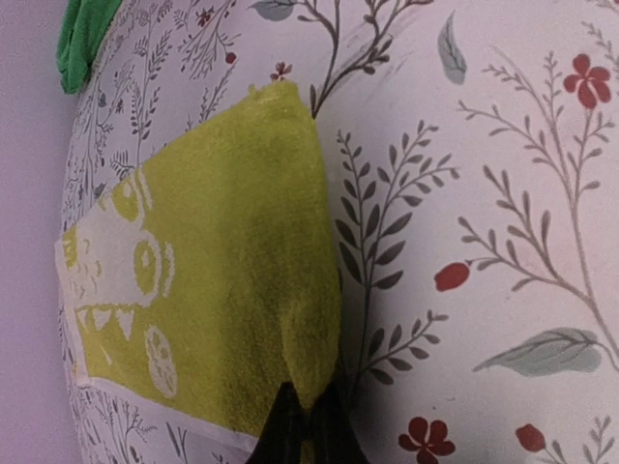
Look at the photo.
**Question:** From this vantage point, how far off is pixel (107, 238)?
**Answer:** 173 mm.

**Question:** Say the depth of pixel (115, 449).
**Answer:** 216 mm.

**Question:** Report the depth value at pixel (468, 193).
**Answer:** 75 mm.

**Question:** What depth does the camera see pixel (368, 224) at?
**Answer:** 91 mm.

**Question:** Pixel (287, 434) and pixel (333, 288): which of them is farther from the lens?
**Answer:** Pixel (333, 288).

